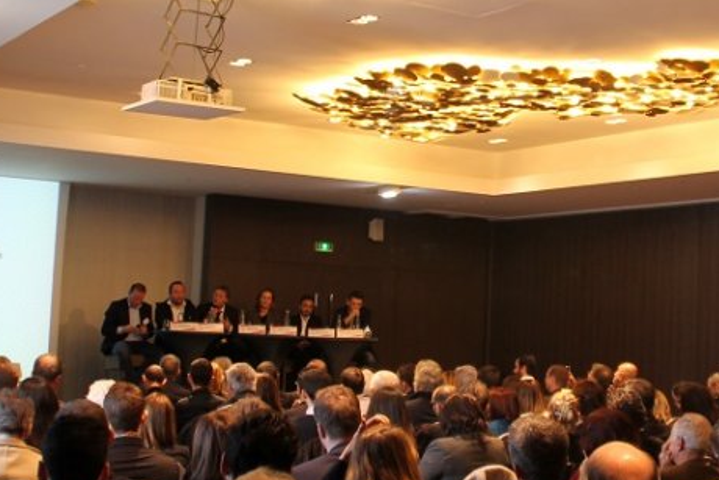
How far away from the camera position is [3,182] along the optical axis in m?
17.4

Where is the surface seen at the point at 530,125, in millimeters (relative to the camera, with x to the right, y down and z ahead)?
(1991, -1328, 15000)

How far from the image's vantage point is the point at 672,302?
56.0 ft

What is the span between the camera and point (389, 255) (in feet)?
63.8

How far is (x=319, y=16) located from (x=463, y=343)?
34.7ft

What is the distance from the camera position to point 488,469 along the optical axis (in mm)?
5385

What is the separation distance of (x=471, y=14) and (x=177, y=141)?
6.07 m

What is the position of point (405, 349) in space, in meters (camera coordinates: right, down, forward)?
(0.70, 1.63, 19.54)

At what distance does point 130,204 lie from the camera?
18311mm

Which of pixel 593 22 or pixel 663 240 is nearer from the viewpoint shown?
pixel 593 22

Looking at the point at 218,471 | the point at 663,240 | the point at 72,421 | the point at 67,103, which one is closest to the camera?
the point at 72,421

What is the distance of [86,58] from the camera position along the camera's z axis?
12249mm

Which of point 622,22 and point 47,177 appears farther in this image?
point 47,177

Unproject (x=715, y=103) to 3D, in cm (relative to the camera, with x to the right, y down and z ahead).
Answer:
(355, -136, 1267)

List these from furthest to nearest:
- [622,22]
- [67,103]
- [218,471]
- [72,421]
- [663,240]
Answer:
[663,240]
[67,103]
[622,22]
[218,471]
[72,421]

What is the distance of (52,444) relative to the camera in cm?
363

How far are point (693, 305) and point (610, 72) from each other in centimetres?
597

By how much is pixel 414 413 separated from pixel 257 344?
8738 mm

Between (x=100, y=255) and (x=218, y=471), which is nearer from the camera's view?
(x=218, y=471)

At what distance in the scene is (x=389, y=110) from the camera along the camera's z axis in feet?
43.9

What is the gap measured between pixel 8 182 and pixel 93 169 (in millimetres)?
1797

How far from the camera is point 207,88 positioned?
10.2 meters

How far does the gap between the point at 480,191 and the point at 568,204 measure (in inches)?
55.0
